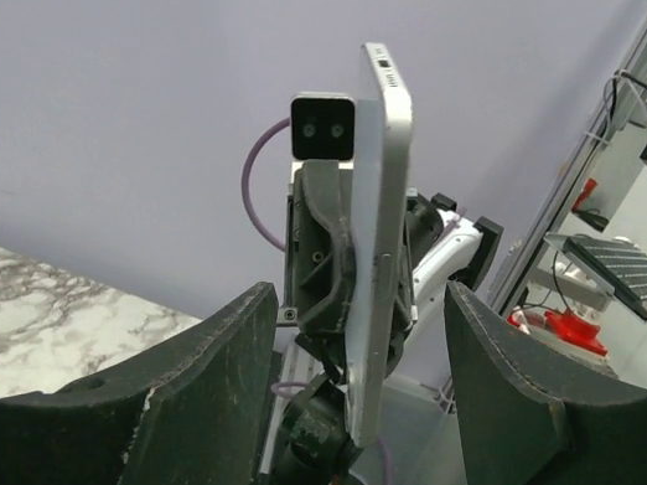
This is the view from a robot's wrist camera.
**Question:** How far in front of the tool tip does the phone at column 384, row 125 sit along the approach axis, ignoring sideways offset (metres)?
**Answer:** 0.016 m

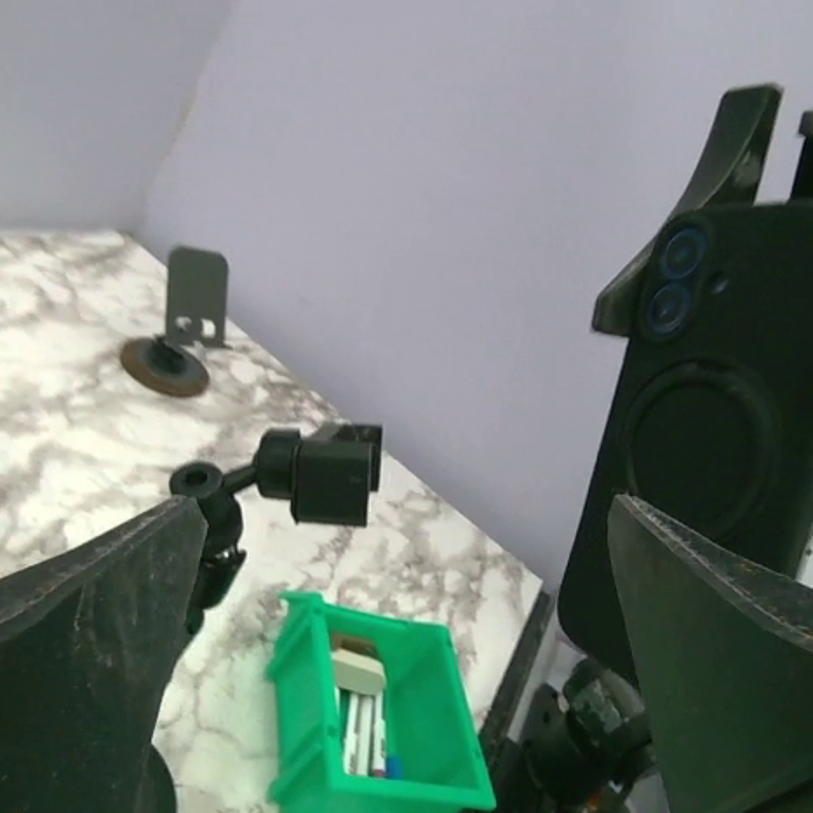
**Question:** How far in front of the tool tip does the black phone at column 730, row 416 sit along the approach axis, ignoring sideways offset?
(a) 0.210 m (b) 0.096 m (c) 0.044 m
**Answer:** (c) 0.044 m

